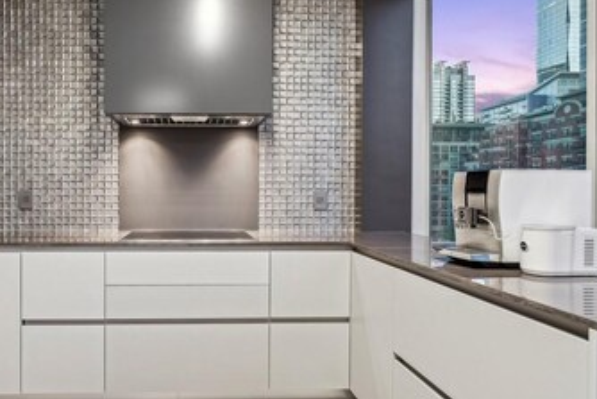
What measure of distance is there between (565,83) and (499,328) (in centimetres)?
126

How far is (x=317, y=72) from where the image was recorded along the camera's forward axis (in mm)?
3855

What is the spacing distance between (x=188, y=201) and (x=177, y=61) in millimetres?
924

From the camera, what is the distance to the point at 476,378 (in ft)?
6.11

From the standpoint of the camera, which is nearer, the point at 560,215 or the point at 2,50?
the point at 560,215

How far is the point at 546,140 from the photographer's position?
2733 mm

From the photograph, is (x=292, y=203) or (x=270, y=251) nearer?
(x=270, y=251)

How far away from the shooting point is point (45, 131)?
11.9ft

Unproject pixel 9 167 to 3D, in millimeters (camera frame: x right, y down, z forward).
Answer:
(-1671, -187, 3595)

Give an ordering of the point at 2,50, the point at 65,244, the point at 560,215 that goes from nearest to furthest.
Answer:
1. the point at 560,215
2. the point at 65,244
3. the point at 2,50

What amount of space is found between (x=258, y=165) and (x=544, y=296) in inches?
93.0

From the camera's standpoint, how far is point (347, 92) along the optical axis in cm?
390

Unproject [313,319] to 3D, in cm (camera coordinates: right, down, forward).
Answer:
(7, 59, 325)

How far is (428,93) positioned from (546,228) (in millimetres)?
1996

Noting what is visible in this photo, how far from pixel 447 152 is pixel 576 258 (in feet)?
5.79

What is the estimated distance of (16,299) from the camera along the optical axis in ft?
9.74

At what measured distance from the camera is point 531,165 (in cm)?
285

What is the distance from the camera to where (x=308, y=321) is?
3244 millimetres

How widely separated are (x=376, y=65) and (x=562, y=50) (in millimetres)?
1317

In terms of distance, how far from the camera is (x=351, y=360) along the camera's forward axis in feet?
10.6

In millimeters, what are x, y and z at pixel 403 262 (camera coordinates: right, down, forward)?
(372, 229, 2439)

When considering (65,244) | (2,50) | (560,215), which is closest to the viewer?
(560,215)
